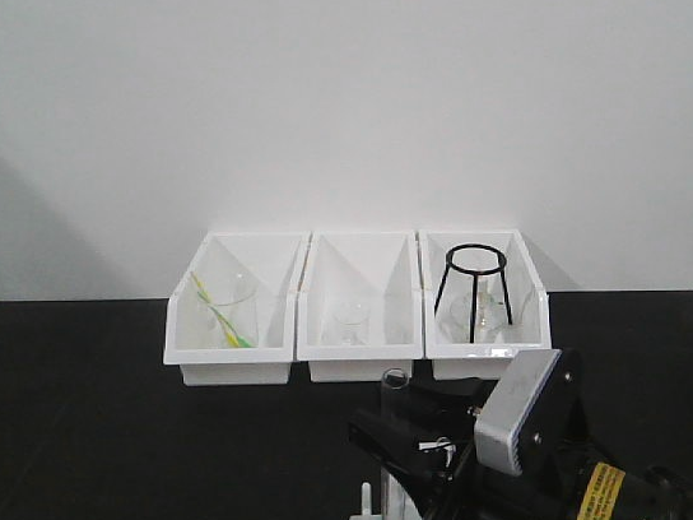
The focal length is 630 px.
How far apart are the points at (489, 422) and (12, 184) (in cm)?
86.1
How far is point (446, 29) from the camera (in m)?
0.834
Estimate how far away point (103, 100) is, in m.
0.863
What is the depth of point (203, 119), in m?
0.873
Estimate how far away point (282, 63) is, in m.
0.845
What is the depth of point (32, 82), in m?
0.842
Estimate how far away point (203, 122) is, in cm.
87.5
